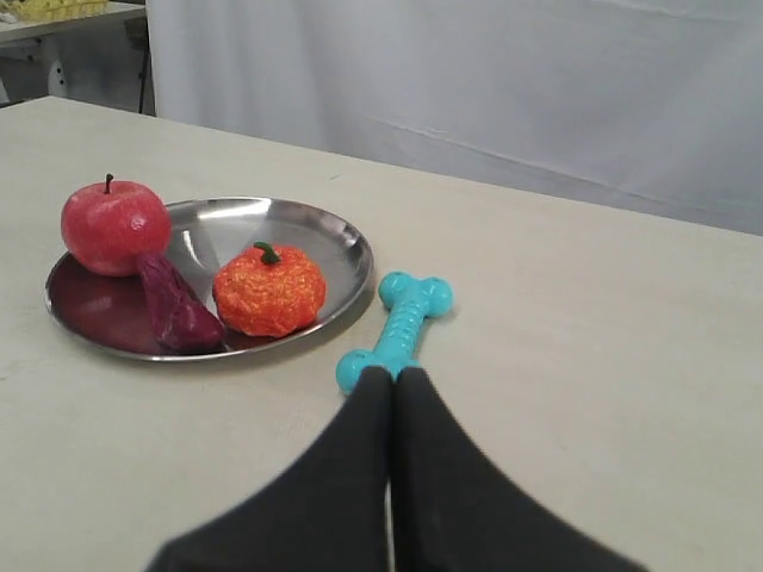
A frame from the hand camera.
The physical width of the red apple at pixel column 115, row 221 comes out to 7.9 centimetres.
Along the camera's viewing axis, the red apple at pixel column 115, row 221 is 46.2 centimetres out.
